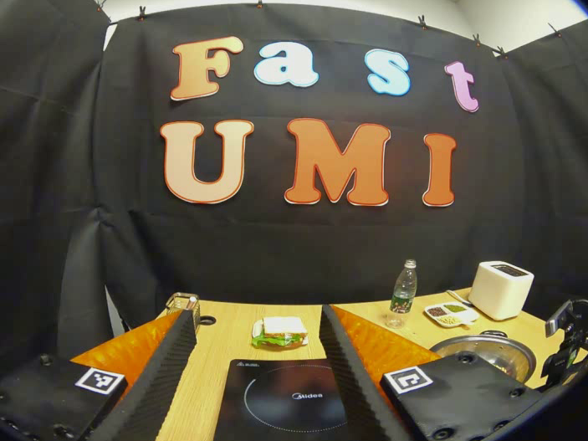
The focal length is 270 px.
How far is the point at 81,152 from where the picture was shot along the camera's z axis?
0.662 m

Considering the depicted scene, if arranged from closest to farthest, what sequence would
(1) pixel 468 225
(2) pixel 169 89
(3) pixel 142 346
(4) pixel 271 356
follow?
1. (3) pixel 142 346
2. (4) pixel 271 356
3. (2) pixel 169 89
4. (1) pixel 468 225

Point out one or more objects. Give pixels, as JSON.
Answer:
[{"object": "pot", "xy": [484, 351]}, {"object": "cooktop", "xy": [288, 410]}]

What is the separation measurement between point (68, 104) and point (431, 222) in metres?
1.369

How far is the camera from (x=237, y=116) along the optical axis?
823 mm

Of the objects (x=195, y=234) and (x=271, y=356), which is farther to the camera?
(x=195, y=234)

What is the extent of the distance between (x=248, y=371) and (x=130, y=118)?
0.977 metres

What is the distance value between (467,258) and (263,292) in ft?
2.791

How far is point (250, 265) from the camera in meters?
0.870

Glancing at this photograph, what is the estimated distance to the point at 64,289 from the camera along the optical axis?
54.4 centimetres

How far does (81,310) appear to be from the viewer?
1.934ft

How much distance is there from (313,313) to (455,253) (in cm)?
65.1

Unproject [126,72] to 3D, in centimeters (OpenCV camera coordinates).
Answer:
(-64.3, -65.9, 74.7)

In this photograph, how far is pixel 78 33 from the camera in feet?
1.603

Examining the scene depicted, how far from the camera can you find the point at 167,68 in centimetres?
77.5

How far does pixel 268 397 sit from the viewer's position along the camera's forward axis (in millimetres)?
332

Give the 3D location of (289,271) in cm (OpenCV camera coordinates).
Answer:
(-1.1, 19.4, 88.2)

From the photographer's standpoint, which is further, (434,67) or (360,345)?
(434,67)
